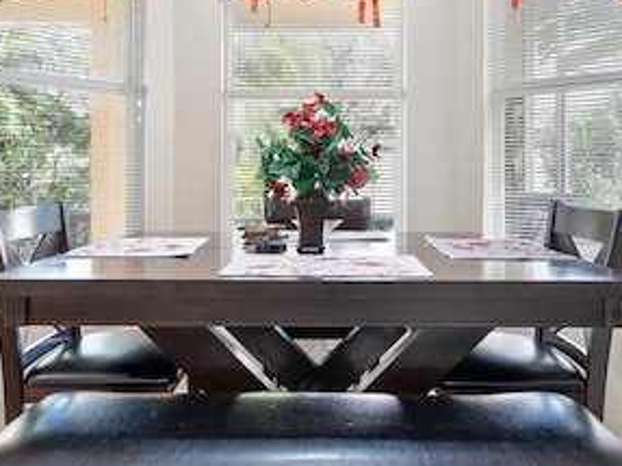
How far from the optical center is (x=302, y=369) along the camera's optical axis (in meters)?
1.71

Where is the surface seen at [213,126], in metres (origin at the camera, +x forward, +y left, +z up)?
(3.11, 0.45, 0.50)

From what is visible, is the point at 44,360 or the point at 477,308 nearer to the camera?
the point at 477,308

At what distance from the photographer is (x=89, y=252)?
5.57ft

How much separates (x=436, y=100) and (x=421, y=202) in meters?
0.48

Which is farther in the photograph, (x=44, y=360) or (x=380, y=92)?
(x=380, y=92)

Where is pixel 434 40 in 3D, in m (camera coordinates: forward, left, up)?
(3.07, -0.57, 0.90)

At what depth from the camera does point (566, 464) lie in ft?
3.69

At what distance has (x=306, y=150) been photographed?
161 cm

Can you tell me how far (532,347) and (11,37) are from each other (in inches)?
87.5

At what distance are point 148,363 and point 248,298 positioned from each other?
704mm

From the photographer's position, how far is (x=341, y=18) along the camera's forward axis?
310 cm

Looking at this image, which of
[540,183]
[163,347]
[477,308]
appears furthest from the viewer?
[540,183]

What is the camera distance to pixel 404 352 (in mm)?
1517

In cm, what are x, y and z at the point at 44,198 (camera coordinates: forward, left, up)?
(276, 109, 15)

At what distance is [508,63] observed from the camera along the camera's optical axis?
2.92m

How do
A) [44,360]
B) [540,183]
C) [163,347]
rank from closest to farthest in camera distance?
1. [163,347]
2. [44,360]
3. [540,183]

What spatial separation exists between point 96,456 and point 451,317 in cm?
66

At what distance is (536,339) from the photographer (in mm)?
2103

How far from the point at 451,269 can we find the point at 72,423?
798 mm

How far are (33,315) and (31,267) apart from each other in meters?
0.17

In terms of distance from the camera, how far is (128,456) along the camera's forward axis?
1.15 meters

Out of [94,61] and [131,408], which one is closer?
[131,408]
